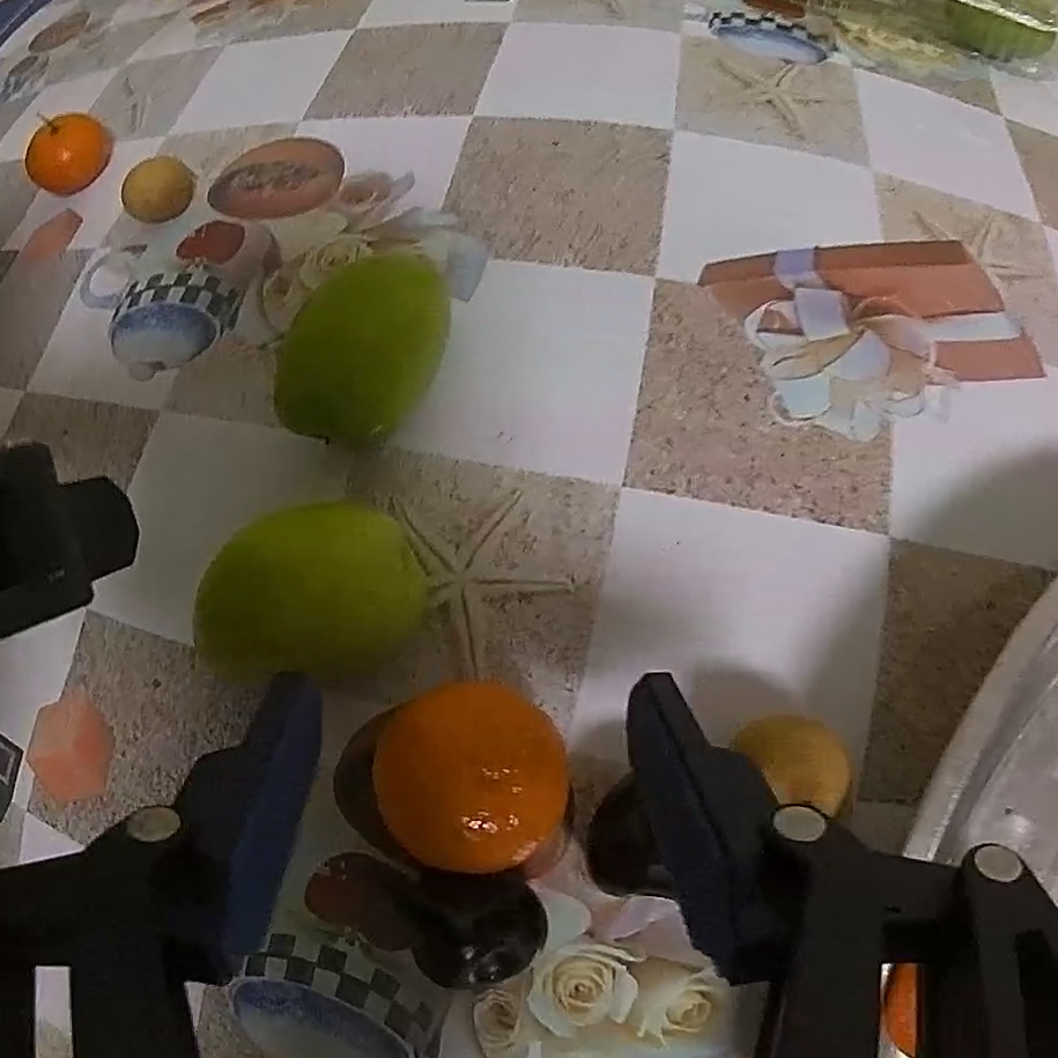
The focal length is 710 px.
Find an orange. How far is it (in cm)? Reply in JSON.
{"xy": [467, 763], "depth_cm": 11.8}
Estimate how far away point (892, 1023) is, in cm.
9.2
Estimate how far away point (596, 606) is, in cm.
15.4
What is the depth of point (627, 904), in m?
0.13
